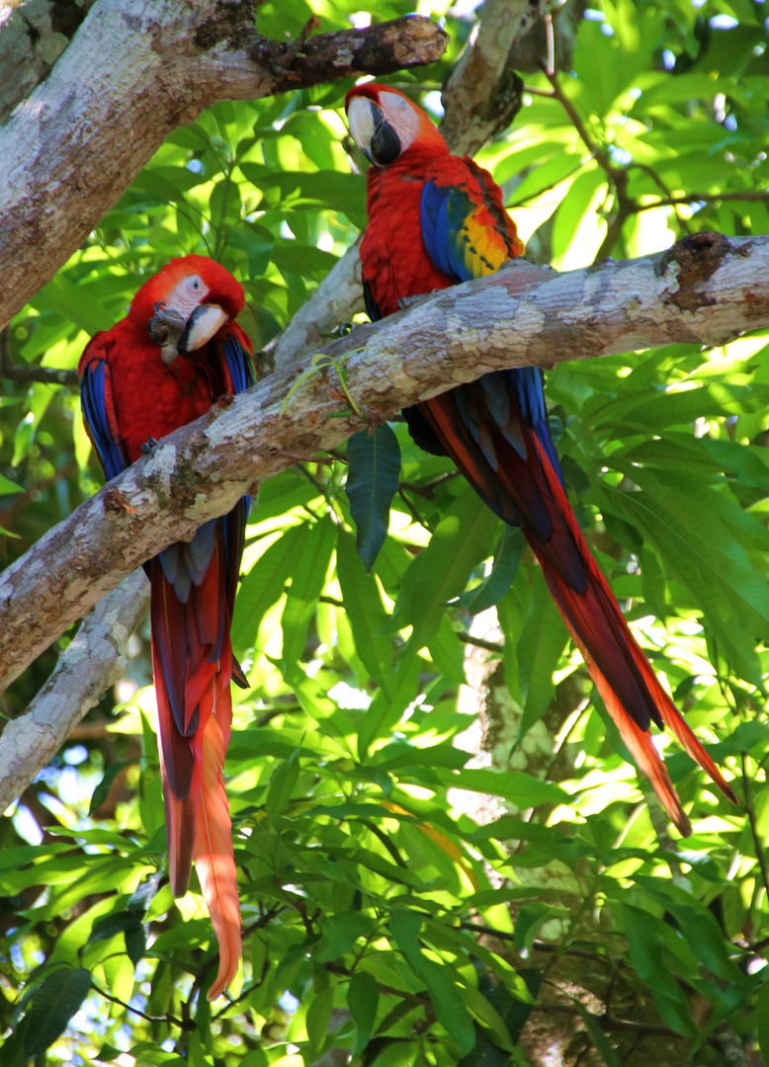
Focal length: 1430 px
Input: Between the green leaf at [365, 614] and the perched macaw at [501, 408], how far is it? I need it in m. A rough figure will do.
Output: ~0.27 m
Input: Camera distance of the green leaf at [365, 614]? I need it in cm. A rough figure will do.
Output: ~147 cm
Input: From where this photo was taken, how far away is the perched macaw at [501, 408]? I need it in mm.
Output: ~1354 mm
